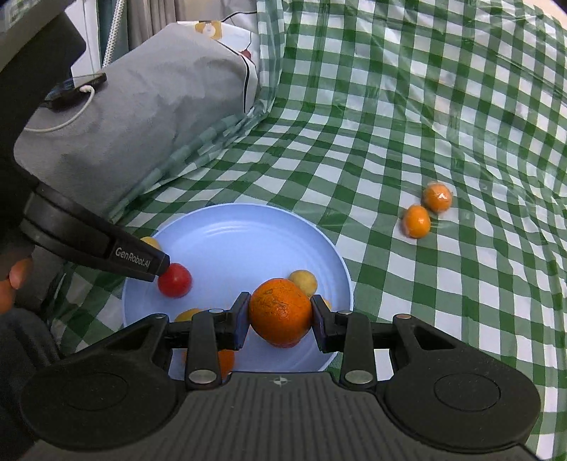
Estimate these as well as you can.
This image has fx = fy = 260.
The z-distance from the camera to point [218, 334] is 9.1 cm.
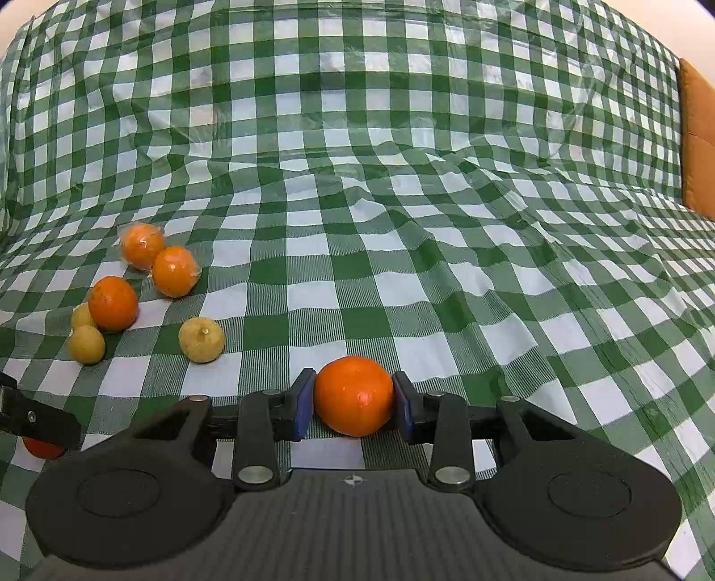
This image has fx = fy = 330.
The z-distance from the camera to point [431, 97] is 39.9 cm.
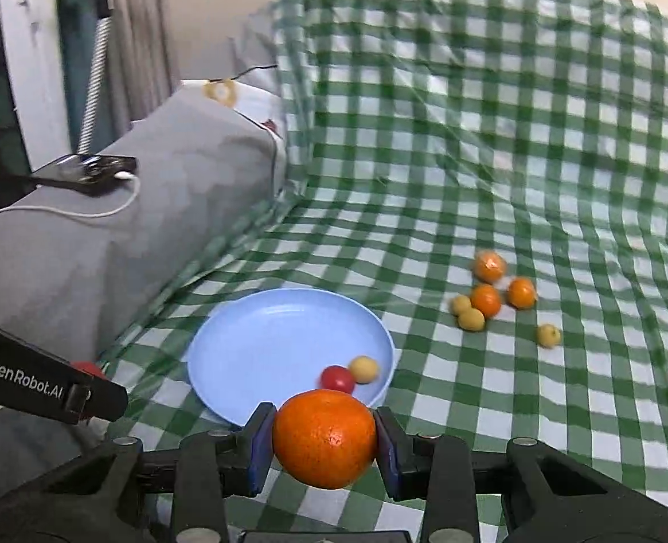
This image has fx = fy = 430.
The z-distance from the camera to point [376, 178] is 72.6 cm.
